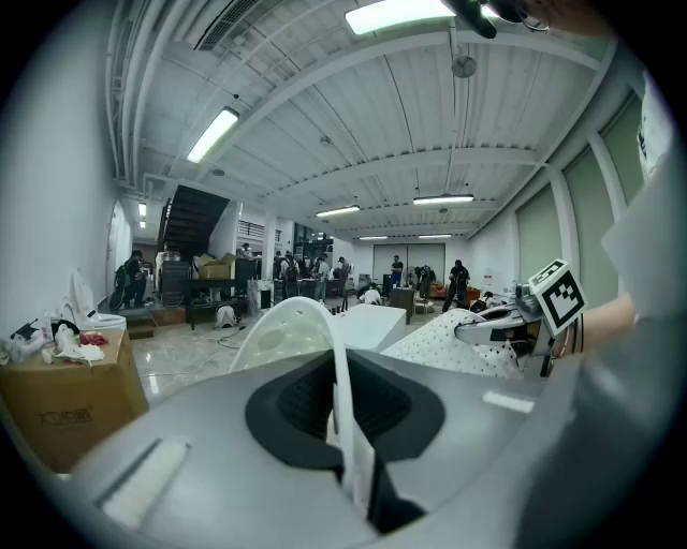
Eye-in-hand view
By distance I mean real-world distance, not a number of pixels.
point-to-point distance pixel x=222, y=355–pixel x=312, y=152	3.2 meters
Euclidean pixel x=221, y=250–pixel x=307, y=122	3.6 meters
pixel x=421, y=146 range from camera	1.9 meters
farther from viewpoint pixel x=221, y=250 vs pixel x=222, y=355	pixel x=221, y=250
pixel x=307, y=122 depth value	1.6 meters
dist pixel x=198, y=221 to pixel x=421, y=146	5.0 meters
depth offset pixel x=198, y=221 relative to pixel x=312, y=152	1.1 meters
